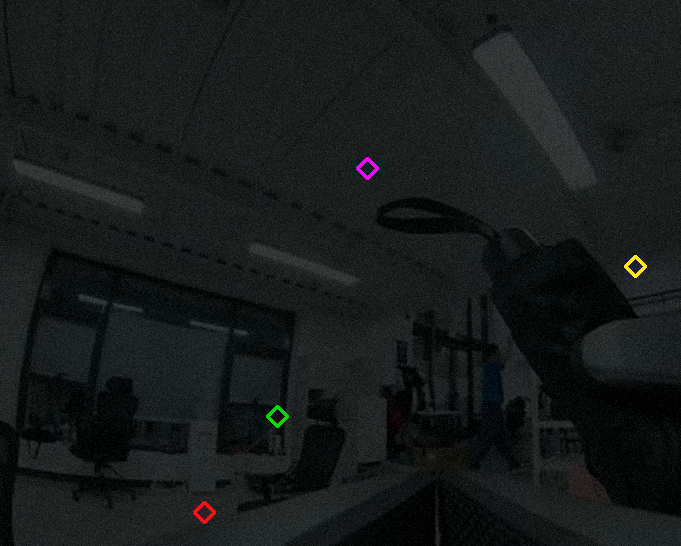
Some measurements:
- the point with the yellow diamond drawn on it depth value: 4.9 m
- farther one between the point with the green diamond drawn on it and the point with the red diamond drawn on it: the point with the green diamond drawn on it
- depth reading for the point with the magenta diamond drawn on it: 2.5 m
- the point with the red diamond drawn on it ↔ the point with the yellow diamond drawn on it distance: 9.0 m
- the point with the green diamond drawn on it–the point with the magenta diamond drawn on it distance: 3.9 m
